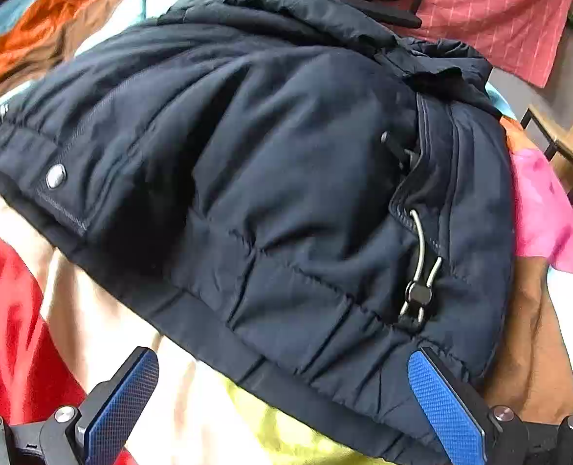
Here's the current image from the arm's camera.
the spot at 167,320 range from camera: 119 mm.
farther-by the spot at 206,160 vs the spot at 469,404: 73 mm.
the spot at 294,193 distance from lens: 120 mm.
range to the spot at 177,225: 134 mm.
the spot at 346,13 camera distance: 236 mm.
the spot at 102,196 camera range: 121 mm.
